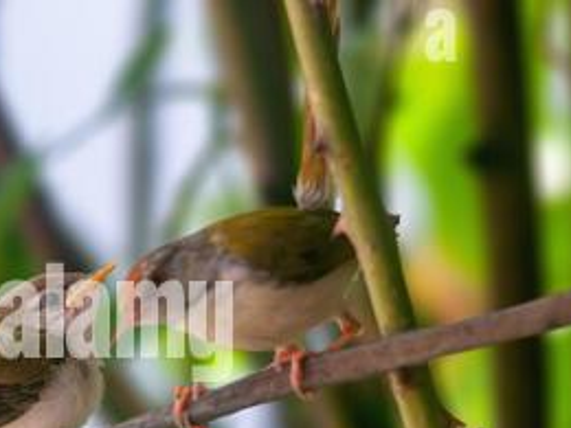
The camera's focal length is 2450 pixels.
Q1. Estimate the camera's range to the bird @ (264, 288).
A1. ~63.1 centimetres

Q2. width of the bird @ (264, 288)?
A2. ~4.7 centimetres

